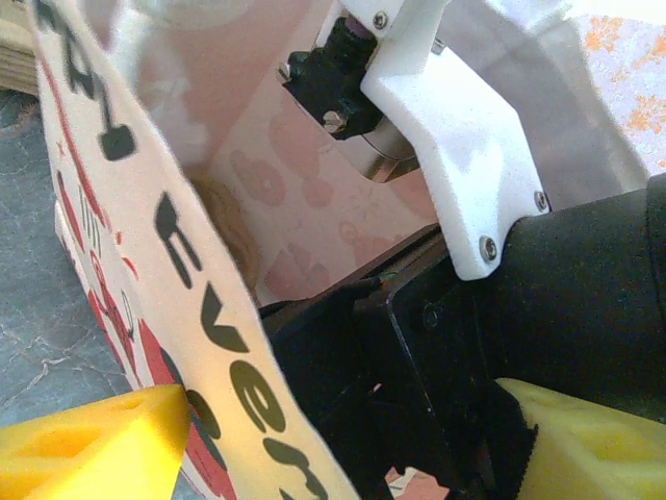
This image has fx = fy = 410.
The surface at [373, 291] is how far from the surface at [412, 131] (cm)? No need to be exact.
4
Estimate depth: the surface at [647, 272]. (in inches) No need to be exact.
3
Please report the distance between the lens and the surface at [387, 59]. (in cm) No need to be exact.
9
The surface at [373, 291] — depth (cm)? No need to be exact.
9
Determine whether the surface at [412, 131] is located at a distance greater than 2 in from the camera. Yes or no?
yes
